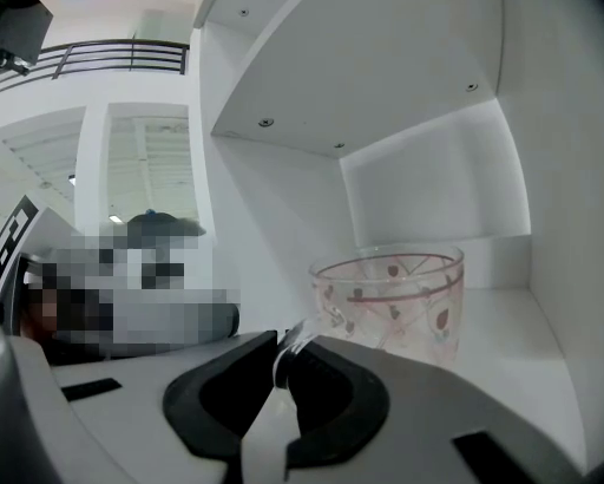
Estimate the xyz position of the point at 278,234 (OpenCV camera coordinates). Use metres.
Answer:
(-0.026, -0.009, 0.202)

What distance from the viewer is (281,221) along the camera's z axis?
0.206 m

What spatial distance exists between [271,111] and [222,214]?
0.110 meters

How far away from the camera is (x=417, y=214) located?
0.824 feet

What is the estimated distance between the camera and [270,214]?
0.645 ft

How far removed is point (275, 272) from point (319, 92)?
0.183 meters

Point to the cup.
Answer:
(391, 299)

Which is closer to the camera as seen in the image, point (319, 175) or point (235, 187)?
point (235, 187)

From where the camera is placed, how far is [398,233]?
0.907 feet

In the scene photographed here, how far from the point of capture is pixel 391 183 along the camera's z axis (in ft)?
0.896

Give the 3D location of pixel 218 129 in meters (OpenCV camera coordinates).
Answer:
(-0.080, -0.114, 0.149)

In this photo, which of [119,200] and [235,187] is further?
[119,200]

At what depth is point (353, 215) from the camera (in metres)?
0.317

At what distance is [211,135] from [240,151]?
0.114ft

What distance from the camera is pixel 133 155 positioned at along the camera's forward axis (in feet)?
5.621

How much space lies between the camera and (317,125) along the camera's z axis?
18.6cm

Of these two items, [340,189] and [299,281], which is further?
[340,189]

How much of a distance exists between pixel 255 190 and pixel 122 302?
15.8cm
